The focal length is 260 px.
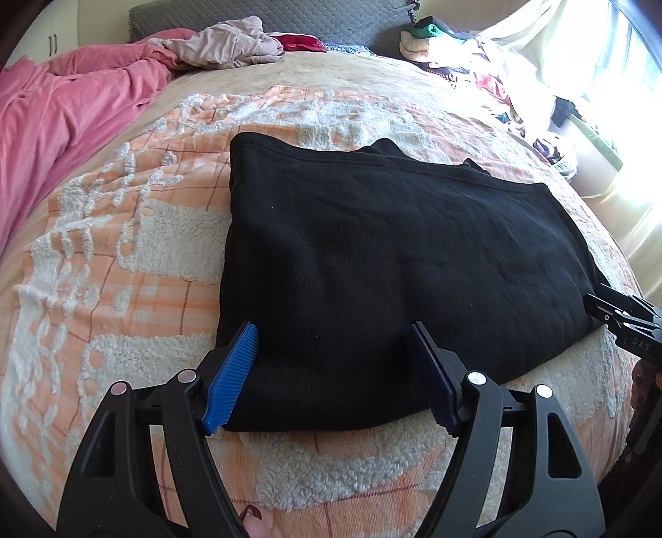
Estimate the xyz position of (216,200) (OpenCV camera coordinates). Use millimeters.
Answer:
(-96, -53, 195)

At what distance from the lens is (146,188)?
191mm

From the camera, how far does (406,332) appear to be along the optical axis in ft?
0.394

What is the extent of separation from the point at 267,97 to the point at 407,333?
452 mm

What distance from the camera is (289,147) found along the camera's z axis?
203mm

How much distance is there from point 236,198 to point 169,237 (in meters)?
0.070

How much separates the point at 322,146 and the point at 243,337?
24.5cm

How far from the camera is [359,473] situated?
92 mm

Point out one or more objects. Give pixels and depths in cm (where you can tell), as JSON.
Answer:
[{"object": "black garment", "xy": [372, 257], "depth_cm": 14.5}, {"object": "pink bedding", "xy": [62, 108]}, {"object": "orange-and-white blanket", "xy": [124, 257], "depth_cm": 15.2}]

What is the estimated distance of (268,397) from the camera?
9.8 centimetres

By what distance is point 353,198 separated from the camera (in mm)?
177

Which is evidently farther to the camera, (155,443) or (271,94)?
(271,94)

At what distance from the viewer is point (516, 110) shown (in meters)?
1.150

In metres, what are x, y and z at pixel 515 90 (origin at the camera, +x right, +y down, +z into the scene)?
(1.237, -1.156, 1.061)

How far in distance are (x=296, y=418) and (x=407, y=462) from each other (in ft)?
0.210

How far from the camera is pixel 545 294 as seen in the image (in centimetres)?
14.5

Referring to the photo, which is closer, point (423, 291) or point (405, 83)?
point (423, 291)

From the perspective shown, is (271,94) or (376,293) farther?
(271,94)
